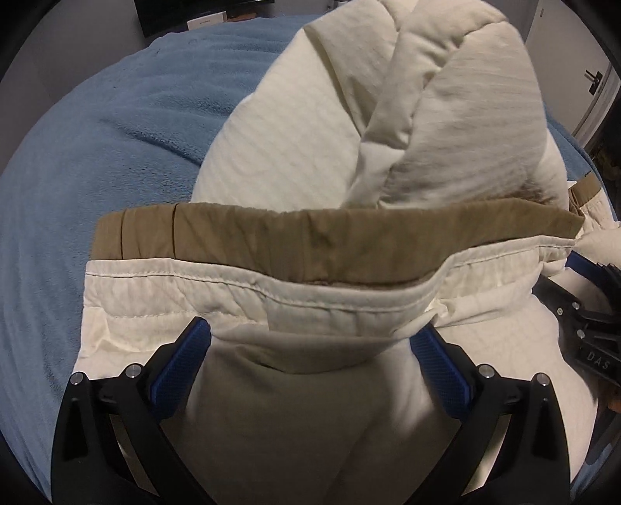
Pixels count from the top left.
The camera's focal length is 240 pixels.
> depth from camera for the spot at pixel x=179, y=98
Approximately 0.212 m
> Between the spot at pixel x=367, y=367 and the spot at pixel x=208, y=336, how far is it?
Approximately 0.076 m
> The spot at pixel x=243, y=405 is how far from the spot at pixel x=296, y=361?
Approximately 0.032 m
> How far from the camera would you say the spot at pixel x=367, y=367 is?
Approximately 0.098 m
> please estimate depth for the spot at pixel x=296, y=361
Approximately 0.099 m
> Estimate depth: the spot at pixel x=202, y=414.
Approximately 0.084 m
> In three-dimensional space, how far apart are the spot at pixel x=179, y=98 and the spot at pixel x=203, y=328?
Approximately 0.272 m
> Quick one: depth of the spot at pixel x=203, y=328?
Approximately 0.099 m
